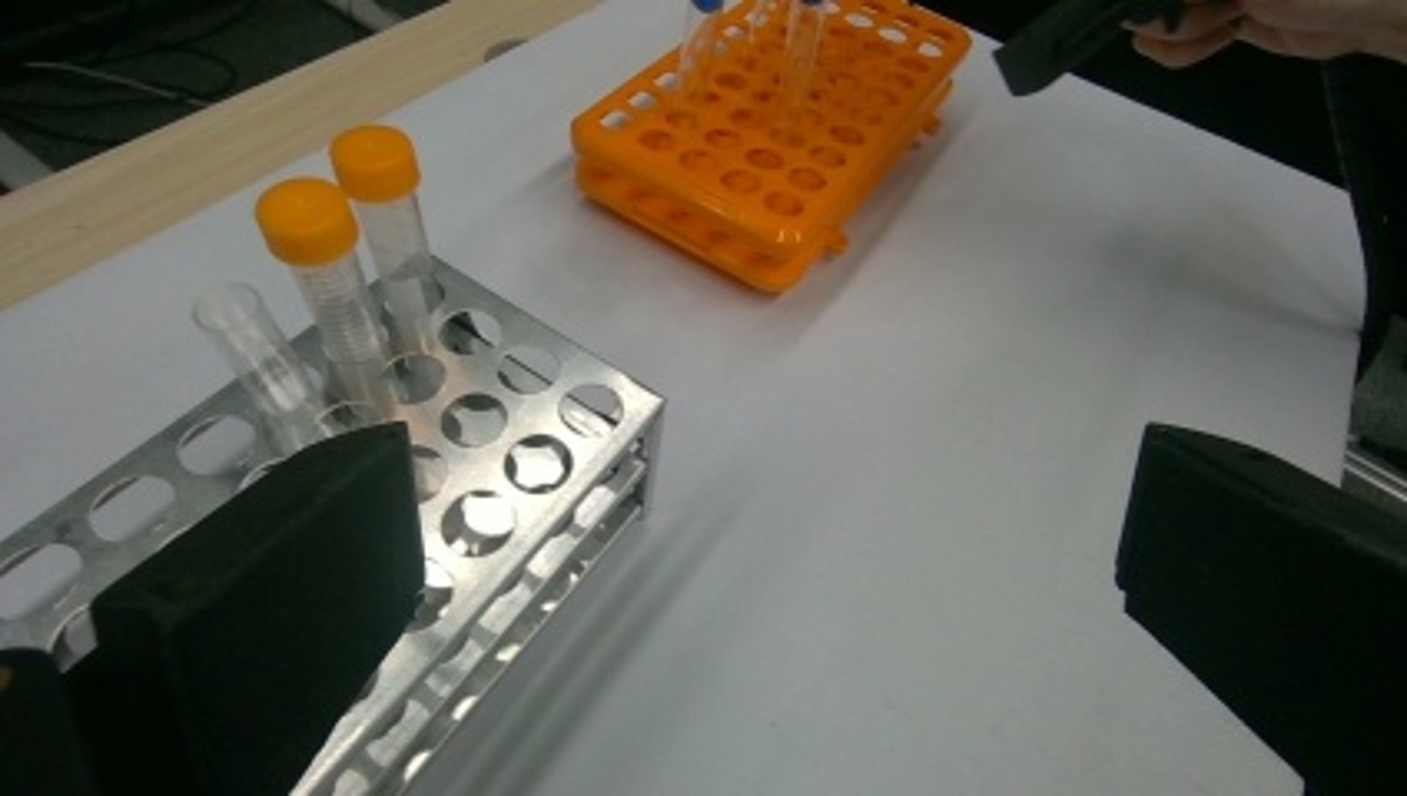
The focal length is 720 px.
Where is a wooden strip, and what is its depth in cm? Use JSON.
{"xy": [74, 217], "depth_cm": 35.0}
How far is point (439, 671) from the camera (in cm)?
18.9
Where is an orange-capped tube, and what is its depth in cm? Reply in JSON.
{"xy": [373, 150], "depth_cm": 18.6}
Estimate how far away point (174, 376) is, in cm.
28.3
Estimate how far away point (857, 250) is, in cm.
37.7
